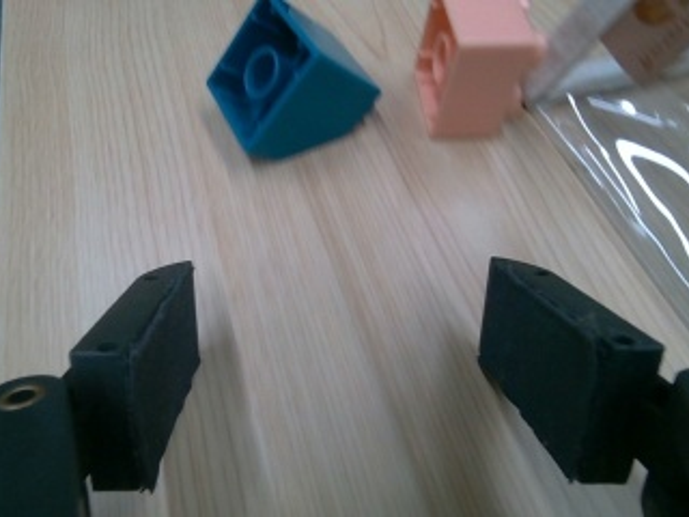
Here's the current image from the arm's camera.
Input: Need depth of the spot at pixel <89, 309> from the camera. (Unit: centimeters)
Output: Around 10.7 centimeters
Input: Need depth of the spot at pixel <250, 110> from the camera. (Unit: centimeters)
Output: Around 12.8 centimeters
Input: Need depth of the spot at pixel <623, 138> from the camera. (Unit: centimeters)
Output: Around 14.6 centimeters
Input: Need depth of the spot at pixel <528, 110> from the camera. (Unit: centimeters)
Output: Around 14.9 centimeters
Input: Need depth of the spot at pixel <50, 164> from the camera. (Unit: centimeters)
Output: Around 12.7 centimeters
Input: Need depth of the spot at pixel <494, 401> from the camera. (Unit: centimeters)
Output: Around 10.3 centimeters
